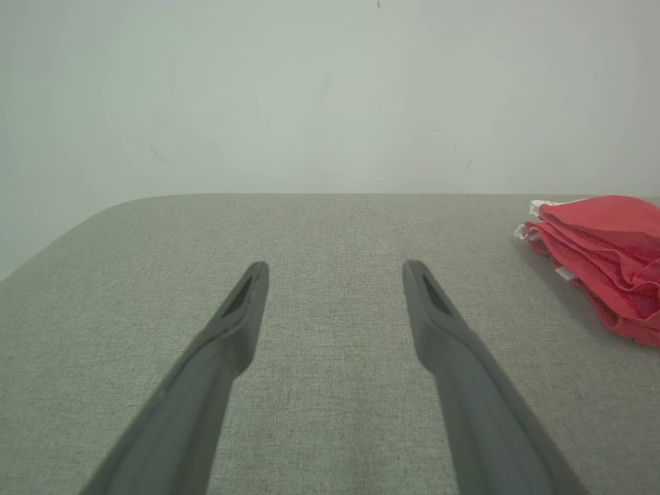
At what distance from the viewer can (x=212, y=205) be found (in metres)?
0.448

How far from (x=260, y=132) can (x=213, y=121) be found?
3.39 inches

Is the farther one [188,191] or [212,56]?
[188,191]

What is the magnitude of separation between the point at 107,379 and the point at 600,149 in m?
0.810

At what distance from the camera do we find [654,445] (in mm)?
170

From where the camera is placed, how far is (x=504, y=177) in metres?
0.637

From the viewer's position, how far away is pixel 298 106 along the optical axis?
0.588m

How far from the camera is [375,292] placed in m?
0.270

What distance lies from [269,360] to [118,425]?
3.73 inches

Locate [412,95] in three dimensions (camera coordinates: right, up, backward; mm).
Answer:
(143, 262, -576)

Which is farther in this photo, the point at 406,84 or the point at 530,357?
the point at 406,84

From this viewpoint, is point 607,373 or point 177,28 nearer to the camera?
point 607,373

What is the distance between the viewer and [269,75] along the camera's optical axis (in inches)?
22.32

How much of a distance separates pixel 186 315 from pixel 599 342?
1.002 feet

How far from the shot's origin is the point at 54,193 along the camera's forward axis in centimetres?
67.1

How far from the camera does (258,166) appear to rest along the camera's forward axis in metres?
0.638

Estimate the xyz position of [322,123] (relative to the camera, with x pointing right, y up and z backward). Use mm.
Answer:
(-14, 222, -601)

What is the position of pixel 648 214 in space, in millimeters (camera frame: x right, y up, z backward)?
(284, 30, -284)

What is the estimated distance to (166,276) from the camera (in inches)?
11.93

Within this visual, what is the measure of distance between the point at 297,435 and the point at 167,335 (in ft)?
0.409

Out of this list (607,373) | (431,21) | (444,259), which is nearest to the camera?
(607,373)

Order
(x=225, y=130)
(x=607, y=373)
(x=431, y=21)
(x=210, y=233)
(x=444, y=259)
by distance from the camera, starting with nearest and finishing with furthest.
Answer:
(x=607, y=373)
(x=444, y=259)
(x=210, y=233)
(x=431, y=21)
(x=225, y=130)

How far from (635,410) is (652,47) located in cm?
65.3
